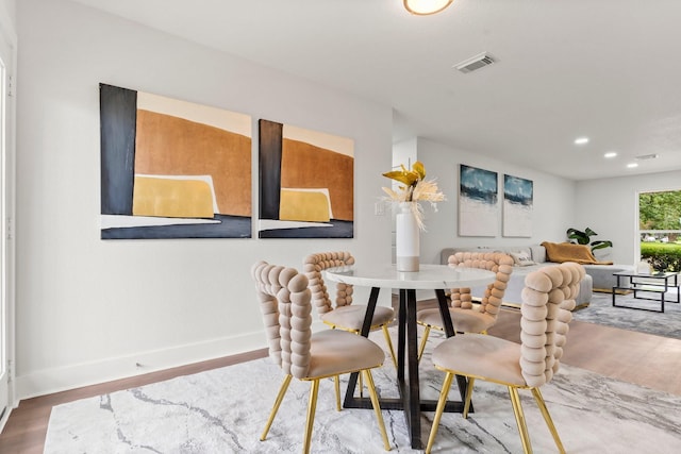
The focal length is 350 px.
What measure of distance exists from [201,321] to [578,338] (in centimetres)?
325

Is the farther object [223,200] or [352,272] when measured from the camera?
[223,200]

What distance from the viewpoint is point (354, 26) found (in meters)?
2.33

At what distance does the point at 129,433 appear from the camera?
1604 mm

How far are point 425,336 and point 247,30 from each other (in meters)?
2.38

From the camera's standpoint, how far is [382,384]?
83.3 inches

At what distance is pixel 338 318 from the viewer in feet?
6.50

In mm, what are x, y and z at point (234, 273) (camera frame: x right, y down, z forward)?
(-826, 365, 2725)

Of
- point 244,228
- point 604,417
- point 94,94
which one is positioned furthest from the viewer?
point 244,228

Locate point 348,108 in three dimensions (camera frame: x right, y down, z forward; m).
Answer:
(0.08, -1.17, 3.47)

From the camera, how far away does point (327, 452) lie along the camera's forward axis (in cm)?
145

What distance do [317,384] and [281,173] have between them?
1.96m

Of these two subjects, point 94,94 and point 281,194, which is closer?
point 94,94

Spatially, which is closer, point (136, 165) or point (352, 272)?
point (352, 272)

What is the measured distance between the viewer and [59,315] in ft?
6.78

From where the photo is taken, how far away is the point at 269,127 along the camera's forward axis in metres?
2.90

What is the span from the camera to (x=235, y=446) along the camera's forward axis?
4.91 feet

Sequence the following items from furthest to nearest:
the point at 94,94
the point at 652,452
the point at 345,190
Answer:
the point at 345,190 → the point at 94,94 → the point at 652,452

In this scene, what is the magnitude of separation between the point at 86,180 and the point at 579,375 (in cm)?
338

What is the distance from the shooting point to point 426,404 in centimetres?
176

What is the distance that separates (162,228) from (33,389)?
1.13 meters

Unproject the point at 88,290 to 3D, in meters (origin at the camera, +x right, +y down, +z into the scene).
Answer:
(-1.55, 0.39, 2.16)

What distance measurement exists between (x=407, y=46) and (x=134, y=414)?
2.86 meters
